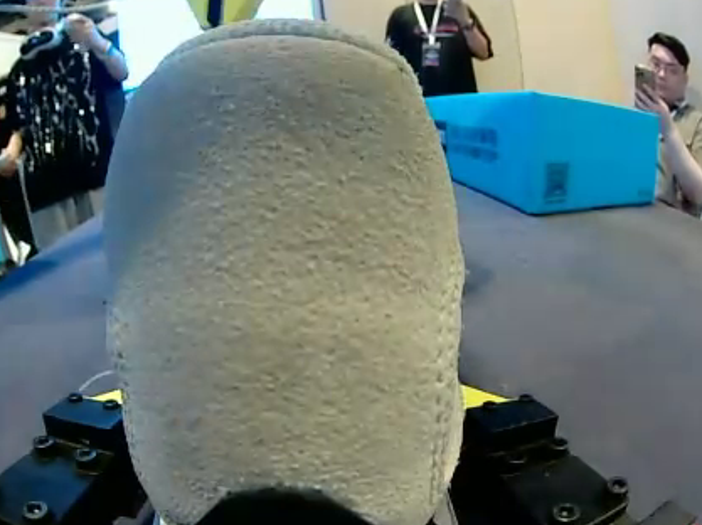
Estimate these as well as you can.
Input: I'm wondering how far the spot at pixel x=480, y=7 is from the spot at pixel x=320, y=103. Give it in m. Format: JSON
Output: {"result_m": 2.622}
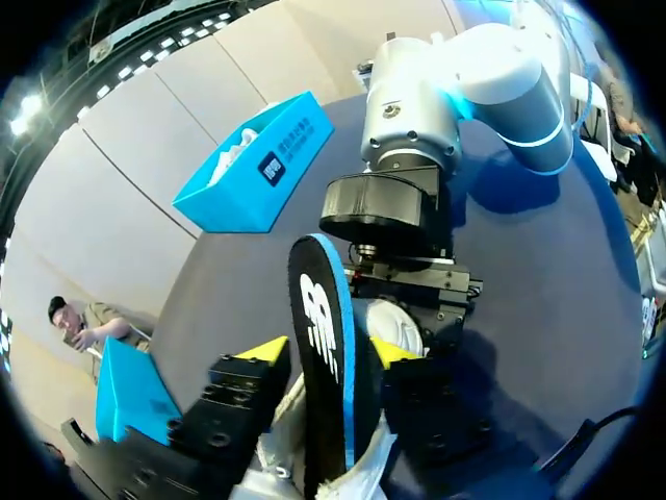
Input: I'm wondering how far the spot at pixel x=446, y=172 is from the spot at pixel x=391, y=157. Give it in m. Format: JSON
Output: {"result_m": 0.052}
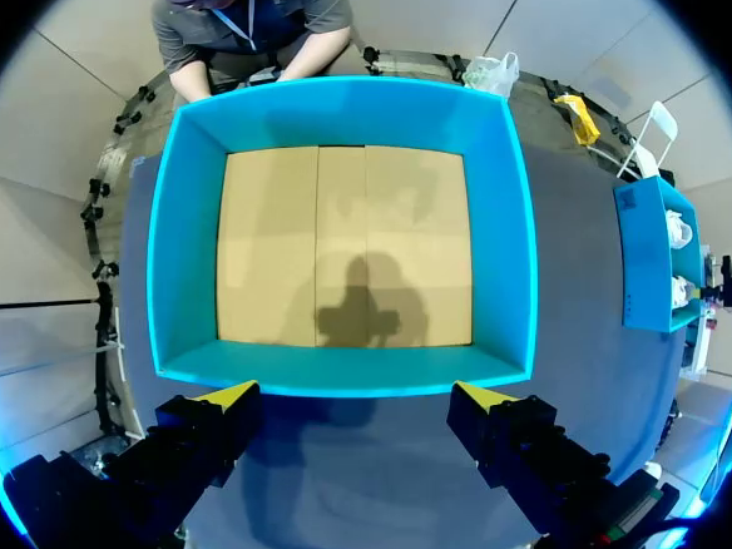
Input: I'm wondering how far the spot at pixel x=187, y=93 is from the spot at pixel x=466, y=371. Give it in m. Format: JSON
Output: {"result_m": 0.890}
